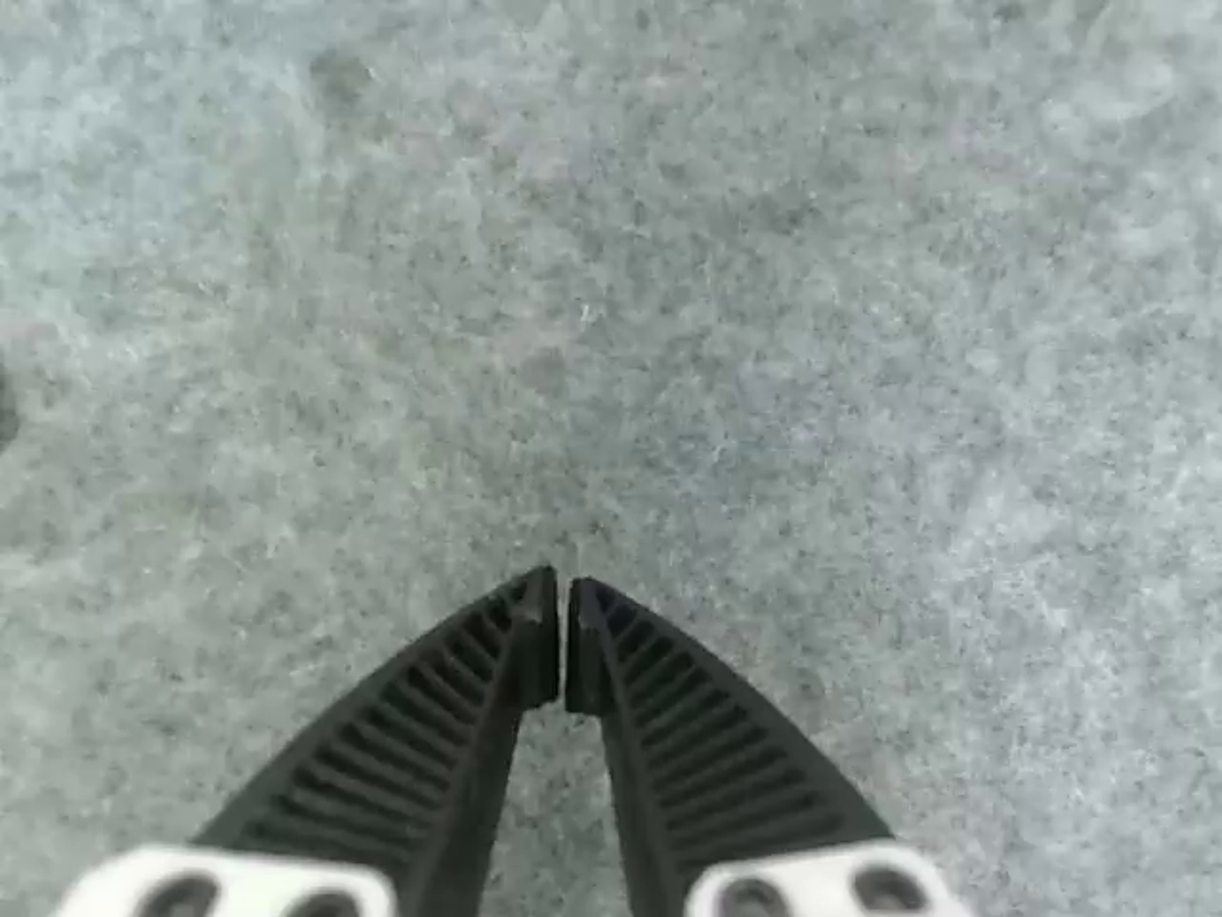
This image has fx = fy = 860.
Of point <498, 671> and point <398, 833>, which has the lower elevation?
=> Point <498, 671> is lower.
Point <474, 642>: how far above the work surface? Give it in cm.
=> Its height is 2.4 cm.
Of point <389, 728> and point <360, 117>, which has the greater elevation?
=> It's point <389, 728>.
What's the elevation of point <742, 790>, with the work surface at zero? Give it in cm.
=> Its height is 4.8 cm.
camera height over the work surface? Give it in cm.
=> It's 13.6 cm up.
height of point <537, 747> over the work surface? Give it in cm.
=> It's 0.0 cm up.
